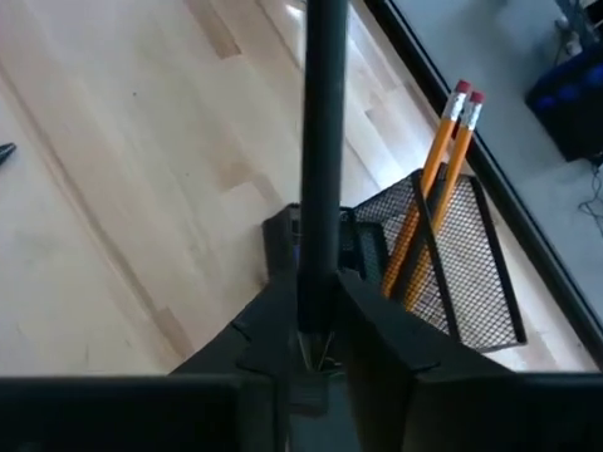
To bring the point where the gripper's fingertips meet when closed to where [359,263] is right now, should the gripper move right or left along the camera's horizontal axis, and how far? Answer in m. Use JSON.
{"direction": "right", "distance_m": 0.035}

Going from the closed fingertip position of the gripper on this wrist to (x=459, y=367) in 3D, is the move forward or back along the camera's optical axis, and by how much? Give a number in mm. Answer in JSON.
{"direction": "back", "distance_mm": 49}

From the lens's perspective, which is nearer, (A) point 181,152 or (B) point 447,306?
(B) point 447,306

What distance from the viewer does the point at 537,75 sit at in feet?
8.179

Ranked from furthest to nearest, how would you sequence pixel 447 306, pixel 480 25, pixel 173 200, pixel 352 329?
pixel 480 25 > pixel 173 200 > pixel 447 306 > pixel 352 329

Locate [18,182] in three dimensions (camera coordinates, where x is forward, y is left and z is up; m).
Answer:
(0.222, 0.160, 0.024)

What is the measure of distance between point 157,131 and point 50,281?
0.120m

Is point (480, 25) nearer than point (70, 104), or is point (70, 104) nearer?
point (70, 104)

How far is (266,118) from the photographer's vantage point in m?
0.331

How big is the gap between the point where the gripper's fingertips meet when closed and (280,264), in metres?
0.169

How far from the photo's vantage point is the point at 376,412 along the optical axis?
0.075 m

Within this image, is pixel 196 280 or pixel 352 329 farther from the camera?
pixel 196 280

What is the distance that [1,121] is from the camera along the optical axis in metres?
0.228

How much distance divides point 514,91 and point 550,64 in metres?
0.572

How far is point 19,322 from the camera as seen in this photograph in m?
0.203

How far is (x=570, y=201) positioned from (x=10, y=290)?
2.547 m

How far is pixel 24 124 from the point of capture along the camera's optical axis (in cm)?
23.3

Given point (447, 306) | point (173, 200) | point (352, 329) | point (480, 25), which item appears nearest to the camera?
point (352, 329)

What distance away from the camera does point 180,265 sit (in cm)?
25.6

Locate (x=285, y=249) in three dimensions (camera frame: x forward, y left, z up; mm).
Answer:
(275, 11, -16)

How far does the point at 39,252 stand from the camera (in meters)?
0.217

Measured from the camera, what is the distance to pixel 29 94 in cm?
24.0

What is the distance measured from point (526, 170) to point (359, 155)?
2045 mm

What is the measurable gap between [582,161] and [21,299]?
2854 millimetres

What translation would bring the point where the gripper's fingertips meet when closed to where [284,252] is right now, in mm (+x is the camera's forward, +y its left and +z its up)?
(166, 17, 0)

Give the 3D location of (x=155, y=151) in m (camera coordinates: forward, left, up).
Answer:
(0.271, 0.099, 0.050)

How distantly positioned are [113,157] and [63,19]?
0.105m
